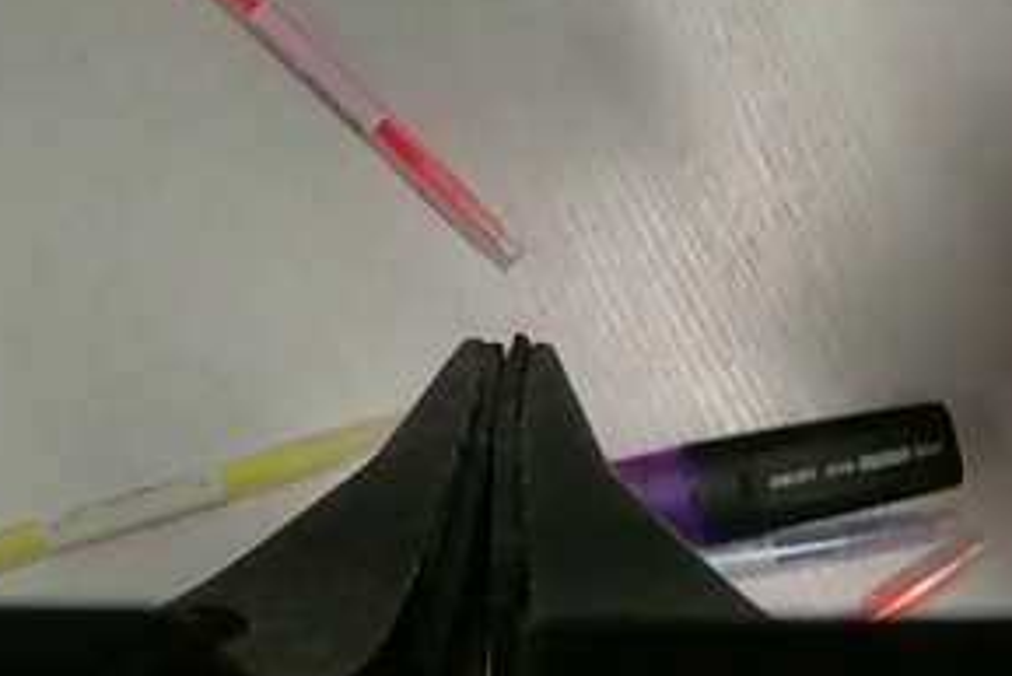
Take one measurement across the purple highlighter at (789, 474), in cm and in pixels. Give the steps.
True span ≈ 2.5 cm
Edges: (781, 427), (798, 520)
Apparent span = √((798 - 781)² + (520 - 427)²) = 95 px
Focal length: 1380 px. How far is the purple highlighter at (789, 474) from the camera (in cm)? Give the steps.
Depth = focal length · true span / apparent span = 1380 · 2.5 / 95 = 36.3 cm
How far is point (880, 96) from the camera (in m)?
0.394
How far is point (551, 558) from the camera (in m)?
0.088
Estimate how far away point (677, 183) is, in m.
0.388
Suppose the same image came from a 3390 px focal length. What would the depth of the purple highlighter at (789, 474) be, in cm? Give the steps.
Depth = focal length · true span / apparent span = 3390 · 2.5 / 95 = 89.2 cm
